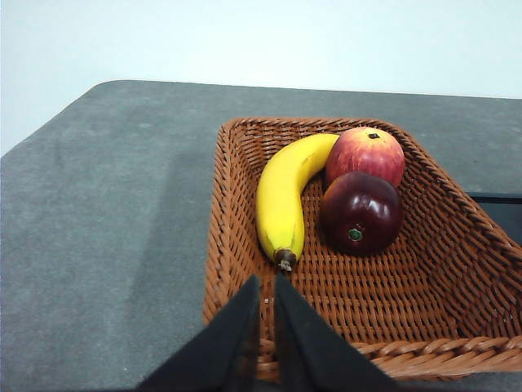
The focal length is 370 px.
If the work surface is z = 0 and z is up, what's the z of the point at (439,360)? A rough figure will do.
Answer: 61 mm
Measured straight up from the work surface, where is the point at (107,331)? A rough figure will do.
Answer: 0 mm
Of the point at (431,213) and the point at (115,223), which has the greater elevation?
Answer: the point at (431,213)
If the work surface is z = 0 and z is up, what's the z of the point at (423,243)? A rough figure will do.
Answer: 21 mm
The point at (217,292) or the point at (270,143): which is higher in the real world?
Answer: the point at (217,292)
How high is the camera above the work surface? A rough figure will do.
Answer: 207 mm
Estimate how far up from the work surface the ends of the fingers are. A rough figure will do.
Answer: 116 mm
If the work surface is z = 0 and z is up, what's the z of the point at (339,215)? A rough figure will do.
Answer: 48 mm
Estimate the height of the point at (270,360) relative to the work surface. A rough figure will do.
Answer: 50 mm
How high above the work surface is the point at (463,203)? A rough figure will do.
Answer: 62 mm
